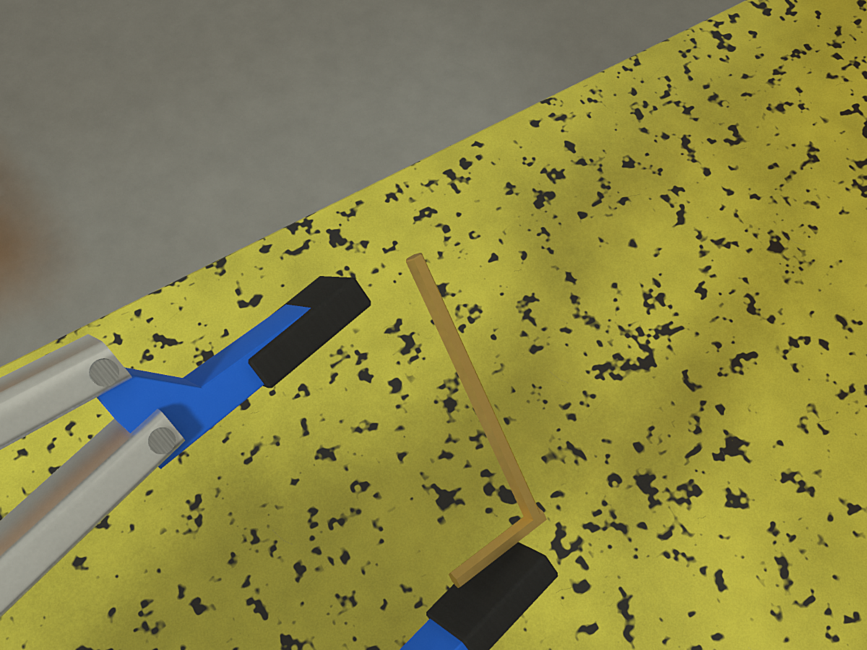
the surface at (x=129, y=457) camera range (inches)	6.0
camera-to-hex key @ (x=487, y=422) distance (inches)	7.7
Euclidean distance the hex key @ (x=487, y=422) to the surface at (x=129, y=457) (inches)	3.0
